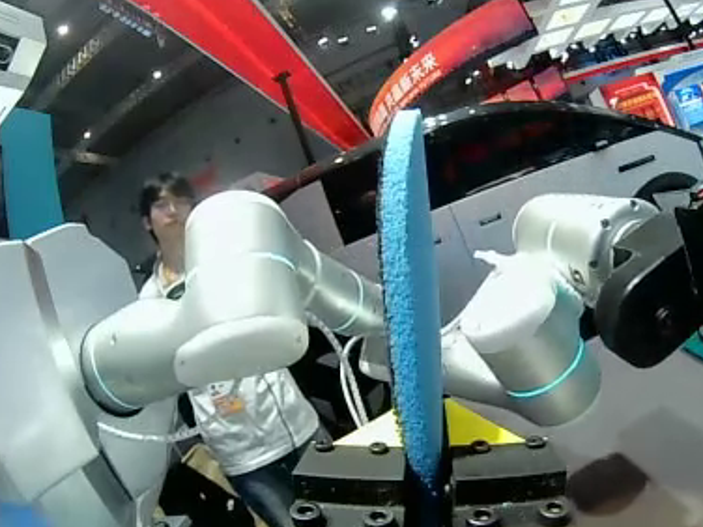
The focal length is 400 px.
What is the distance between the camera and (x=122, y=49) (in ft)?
15.38

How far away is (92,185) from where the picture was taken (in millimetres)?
6622

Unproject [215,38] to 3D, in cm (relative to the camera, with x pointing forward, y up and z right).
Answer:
(486.6, 318.4, -211.3)

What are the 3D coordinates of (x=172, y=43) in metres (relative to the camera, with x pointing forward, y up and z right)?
(4.989, 3.268, -2.906)

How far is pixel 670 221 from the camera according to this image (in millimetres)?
211

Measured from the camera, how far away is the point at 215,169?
621.6 cm

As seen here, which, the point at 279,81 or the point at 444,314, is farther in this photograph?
the point at 279,81

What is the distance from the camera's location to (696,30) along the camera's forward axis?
15.327 ft

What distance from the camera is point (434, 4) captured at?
5.53 metres

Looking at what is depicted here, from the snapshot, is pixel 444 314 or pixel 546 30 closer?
pixel 444 314

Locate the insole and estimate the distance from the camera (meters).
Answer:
(406, 299), 0.078 meters

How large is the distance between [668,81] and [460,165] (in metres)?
5.79

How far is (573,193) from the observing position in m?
2.35

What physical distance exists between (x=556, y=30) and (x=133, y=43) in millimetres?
7123

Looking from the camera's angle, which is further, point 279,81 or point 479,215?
point 279,81

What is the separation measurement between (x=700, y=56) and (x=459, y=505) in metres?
8.36

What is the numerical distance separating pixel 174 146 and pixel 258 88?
1808 mm

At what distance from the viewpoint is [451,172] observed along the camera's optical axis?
8.467 feet
